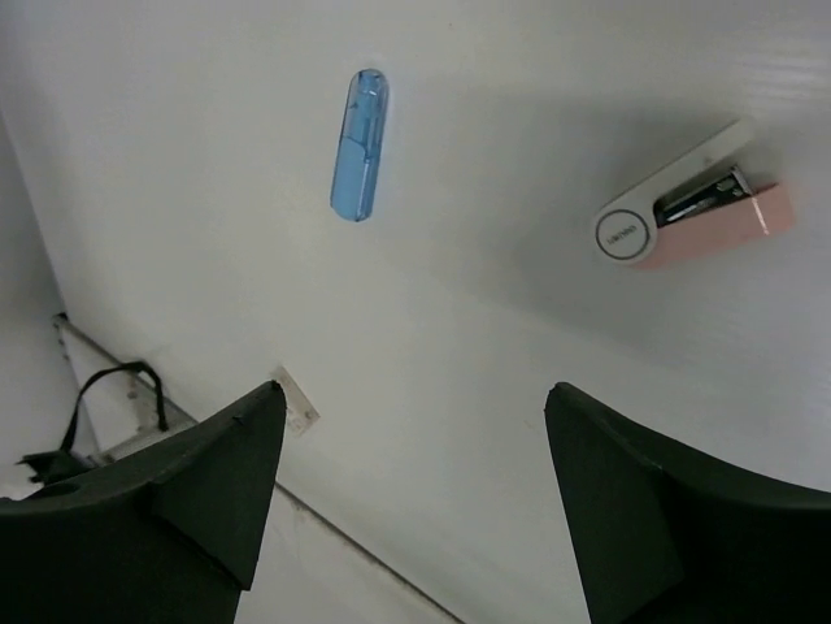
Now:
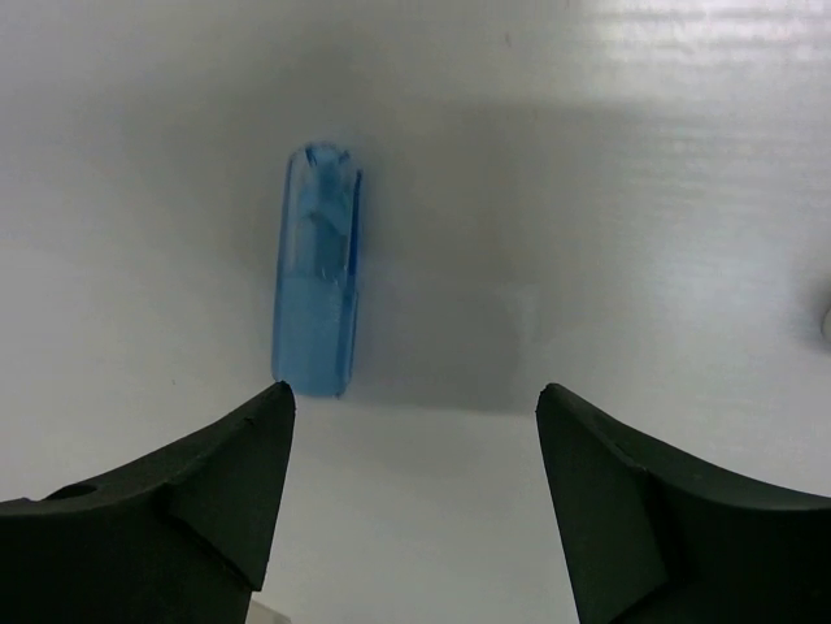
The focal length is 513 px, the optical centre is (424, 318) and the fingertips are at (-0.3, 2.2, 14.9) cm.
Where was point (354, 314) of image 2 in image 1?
[374, 170]
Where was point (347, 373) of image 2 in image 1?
[367, 208]
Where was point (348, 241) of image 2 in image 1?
[372, 125]
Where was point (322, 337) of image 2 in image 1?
[355, 178]
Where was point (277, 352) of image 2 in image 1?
[336, 186]
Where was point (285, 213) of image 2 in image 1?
[347, 102]
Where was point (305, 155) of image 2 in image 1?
[359, 74]
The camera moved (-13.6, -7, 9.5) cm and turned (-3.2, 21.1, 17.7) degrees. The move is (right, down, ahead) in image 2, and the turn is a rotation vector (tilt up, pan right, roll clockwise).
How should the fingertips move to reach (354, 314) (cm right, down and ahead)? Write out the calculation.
Same point in image 1: (374, 170)
Lens distortion: small
Without the rotation = (374, 170) rotated by (3.2, -21.1, -17.7) degrees = (109, 174)
Shift in x = 109 - 354 = -245 px
Pixels from centre = 109 - 424 = -315 px
Depth = (focal length * move right - pixels from centre * move ahead) / shift = (513 * (-13.6) - (-315) * 9.5) / (-245) = (-6976.8 - (-2992.5)) / (-245) = -3984.3 / (-245) = 16.3 cm
Right of the camera = (x - centre x) * depth / focal length = (354 - 424) * 16.3 / 513 = -2.2 cm
Down from the camera = (y - centre y) * depth / focal length = (314 - 318) * 16.3 / 513 = -0.1 cm
Offset = (right, down, depth) - fingertips = (-2.2, -0.1, 16.3) - (-0.3, 2.2, 14.9) = (-1.9, -2.3, 1.4) cm
Is that point where the fingertips would close? no
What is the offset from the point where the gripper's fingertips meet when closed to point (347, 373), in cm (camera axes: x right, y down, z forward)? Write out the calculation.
Same point in image 1: (367, 208)
Lens distortion: small
Without the rotation = (367, 208) rotated by (3.2, -21.1, -17.7) degrees = (116, 219)
Shift in x = 116 - 347 = -231 px
Pixels from centre = 116 - 424 = -308 px
Depth = (focal length * move right - pixels from centre * move ahead) / shift = (513 * (-13.6) - (-308) * 9.5) / (-231) = (-6976.8 - (-2926)) / (-231) = -4050.8 / (-231) = 17.5 cm
Right of the camera = (x - centre x) * depth / focal length = (347 - 424) * 17.5 / 513 = -2.6 cm
Down from the camera = (y - centre y) * depth / focal length = (373 - 318) * 17.5 / 513 = 1.9 cm
Offset = (right, down, depth) - fingertips = (-2.6, 1.9, 17.5) - (-0.3, 2.2, 14.9) = (-2.3, -0.3, 2.6) cm
Is that point where the fingertips would close? no
